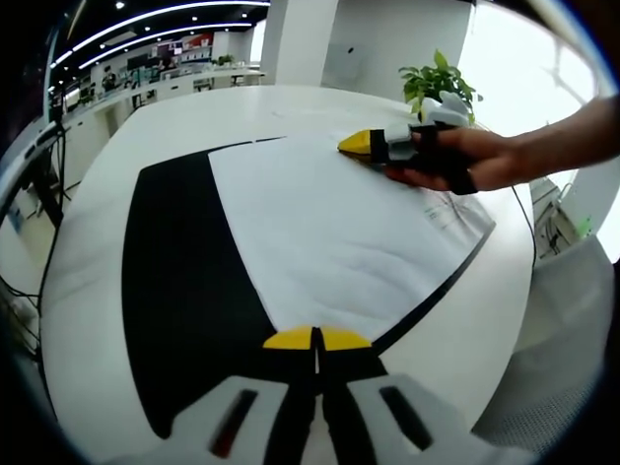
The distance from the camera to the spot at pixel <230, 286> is 136 millimetres.
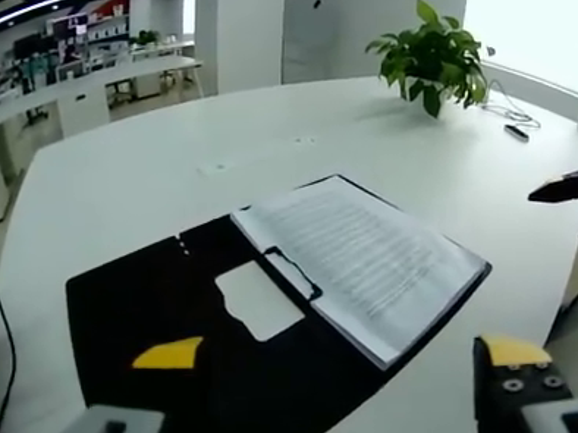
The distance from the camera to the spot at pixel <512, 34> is 1607 millimetres.
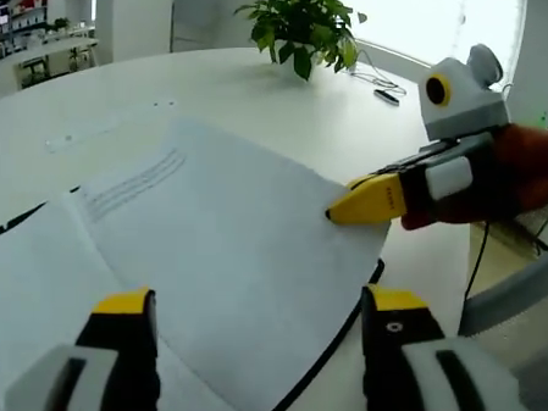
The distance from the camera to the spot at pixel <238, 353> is 161 millimetres.
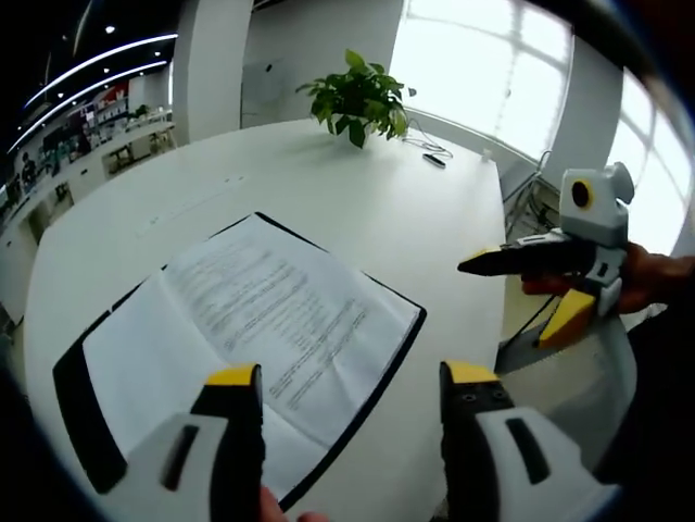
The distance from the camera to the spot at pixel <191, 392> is 149 millimetres.
